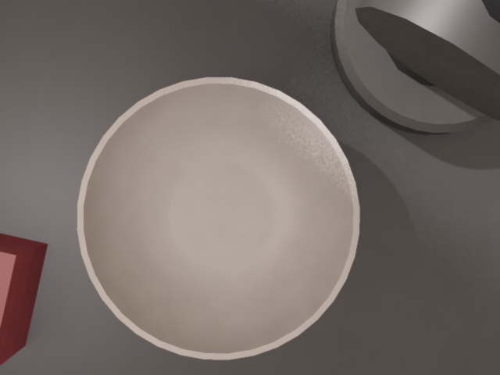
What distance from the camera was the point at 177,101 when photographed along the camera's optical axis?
471mm

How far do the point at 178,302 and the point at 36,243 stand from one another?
78 millimetres

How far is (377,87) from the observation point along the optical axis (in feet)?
1.53

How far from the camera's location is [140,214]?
1.619 feet

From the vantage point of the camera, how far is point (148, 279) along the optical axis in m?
0.49

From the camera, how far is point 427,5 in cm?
30.3

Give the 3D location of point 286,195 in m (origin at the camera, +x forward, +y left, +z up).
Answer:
(0.496, -0.019, -0.004)

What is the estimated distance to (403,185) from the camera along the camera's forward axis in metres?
0.50

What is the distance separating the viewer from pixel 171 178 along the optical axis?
49.6 cm

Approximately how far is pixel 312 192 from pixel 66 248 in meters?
0.13

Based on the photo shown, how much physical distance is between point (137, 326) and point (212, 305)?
4.6 centimetres

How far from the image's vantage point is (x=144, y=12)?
49.9 centimetres

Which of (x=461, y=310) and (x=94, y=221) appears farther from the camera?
(x=461, y=310)

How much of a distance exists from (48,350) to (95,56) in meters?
0.15

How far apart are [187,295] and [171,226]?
0.119ft

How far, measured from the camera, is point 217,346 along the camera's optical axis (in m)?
0.47

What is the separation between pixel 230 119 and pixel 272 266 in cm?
7.8

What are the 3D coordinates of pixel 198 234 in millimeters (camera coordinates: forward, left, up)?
(497, 27, -24)

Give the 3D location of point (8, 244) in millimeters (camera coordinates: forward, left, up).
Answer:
(464, 115, -27)
